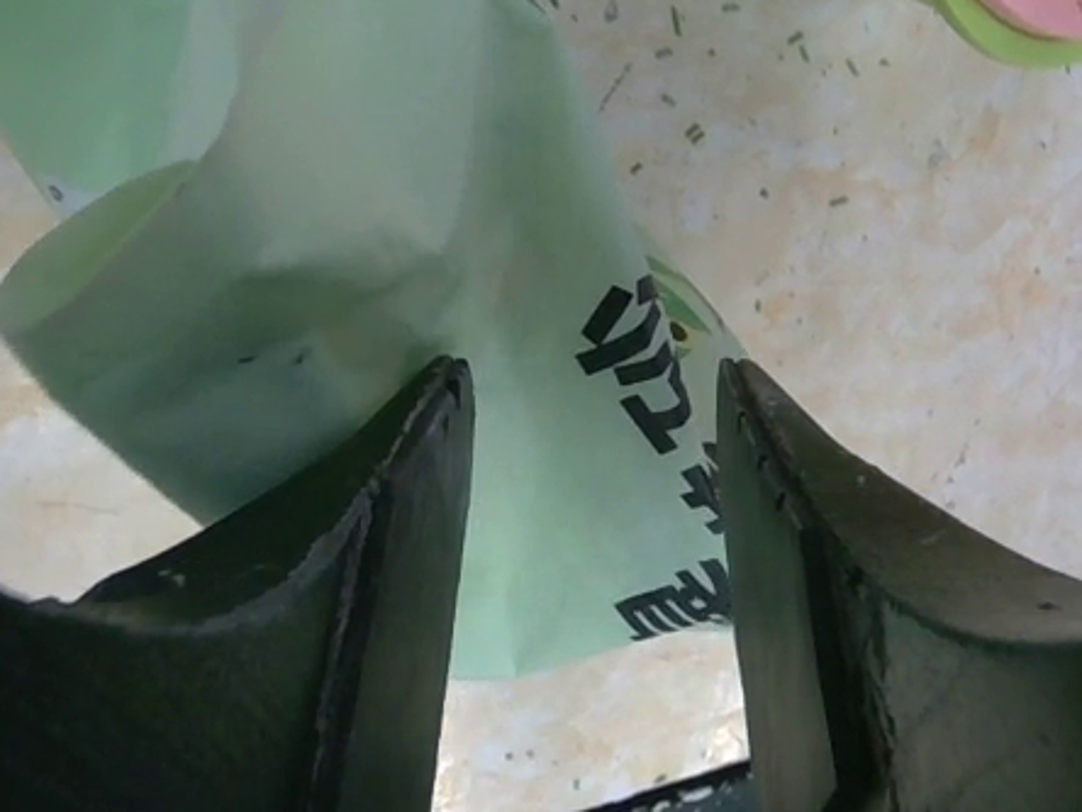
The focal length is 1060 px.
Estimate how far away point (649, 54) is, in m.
0.34
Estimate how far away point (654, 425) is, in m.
0.16
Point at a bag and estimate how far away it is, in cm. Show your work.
Position in the image: (269, 74)
Edge pixels: (8, 343), (610, 171)
Apparent size = √((610 - 8)² + (343 - 171)²) = 626 px
True size ≈ 7.7 cm
Depth = focal length × true size / apparent size = 1060 × 7.7 / 626 = 13.0 cm
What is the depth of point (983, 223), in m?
0.43
